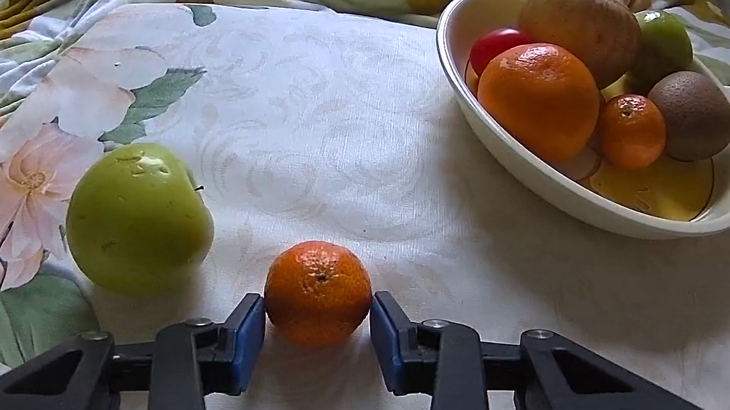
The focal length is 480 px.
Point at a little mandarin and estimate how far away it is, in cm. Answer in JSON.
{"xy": [318, 292], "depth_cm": 13.6}
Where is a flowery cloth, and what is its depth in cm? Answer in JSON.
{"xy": [320, 109], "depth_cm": 23.4}
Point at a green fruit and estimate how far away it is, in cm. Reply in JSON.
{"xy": [664, 51], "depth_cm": 21.2}
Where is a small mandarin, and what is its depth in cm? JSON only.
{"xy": [632, 131], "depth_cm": 18.4}
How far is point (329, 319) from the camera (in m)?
0.136
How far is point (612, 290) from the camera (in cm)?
17.0
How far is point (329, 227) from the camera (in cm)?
19.0
